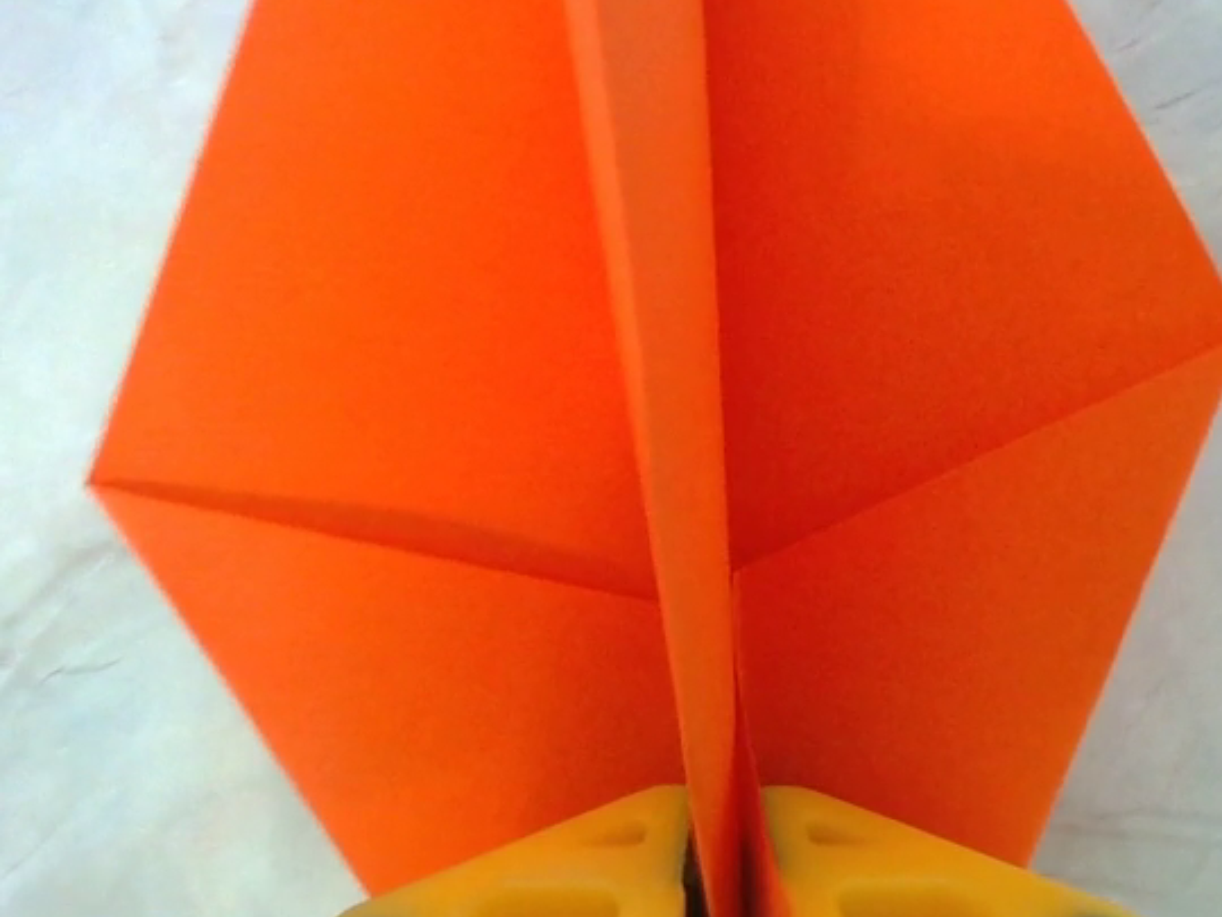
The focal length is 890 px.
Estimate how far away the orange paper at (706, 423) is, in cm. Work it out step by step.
Actual span ≈ 9.3 cm
Edge pixels: (183, 209), (1134, 598)
Apparent span = √((1134 - 183)² + (598 - 209)²) = 1027 px
Distance = focal length × actual span / apparent span = 890 × 9.3 / 1027 = 8.1 cm
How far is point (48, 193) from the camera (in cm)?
11.0
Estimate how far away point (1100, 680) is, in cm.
8.5
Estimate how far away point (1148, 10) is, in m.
0.091
